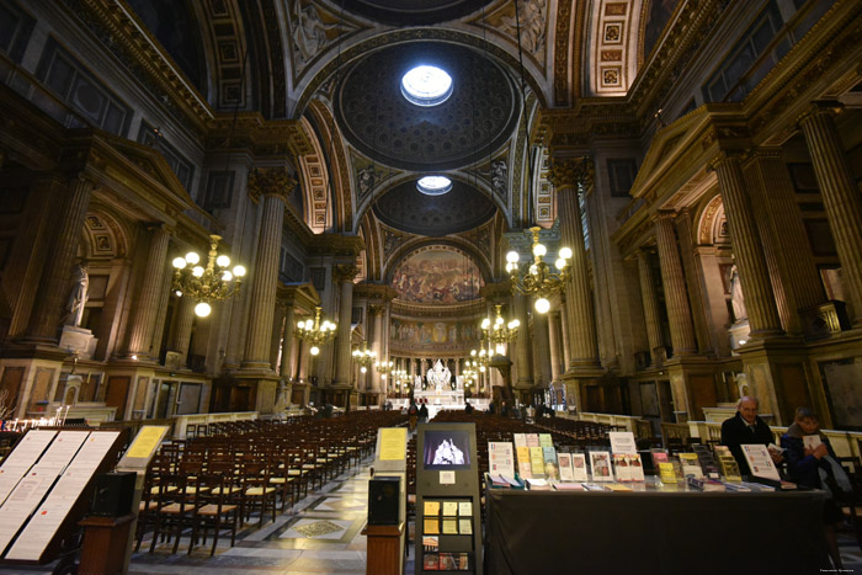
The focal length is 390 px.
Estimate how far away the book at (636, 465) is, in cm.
272.9
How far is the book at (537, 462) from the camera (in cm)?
288.0
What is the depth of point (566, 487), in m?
2.623
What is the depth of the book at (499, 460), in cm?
288.9
